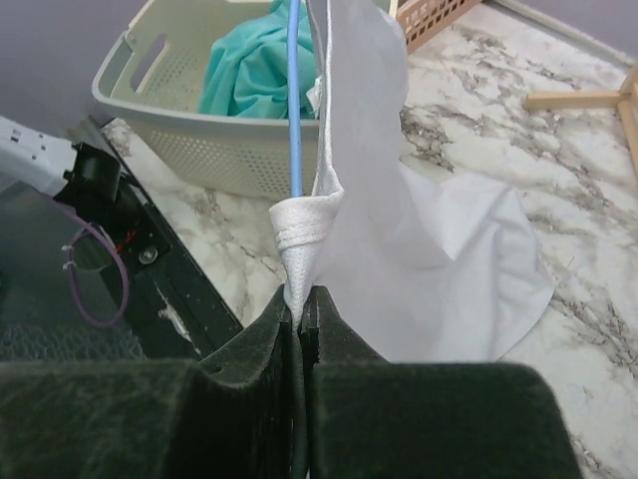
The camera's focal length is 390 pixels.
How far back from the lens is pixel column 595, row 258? The camera is separated from pixel column 595, row 258 by 49.4 centimetres.
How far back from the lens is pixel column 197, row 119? The camera is separated from pixel column 197, row 119 by 44.3 centimetres.
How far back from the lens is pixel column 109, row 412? The camera is separated from pixel column 109, row 412 by 3.2 centimetres.
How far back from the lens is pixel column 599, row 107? The camera is separated from pixel column 599, row 107 by 58.8 centimetres.
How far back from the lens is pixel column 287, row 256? The camera is separated from pixel column 287, row 256 by 12.2 centimetres.
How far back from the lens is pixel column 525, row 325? The camera is separated from pixel column 525, row 325 by 47.3 centimetres.
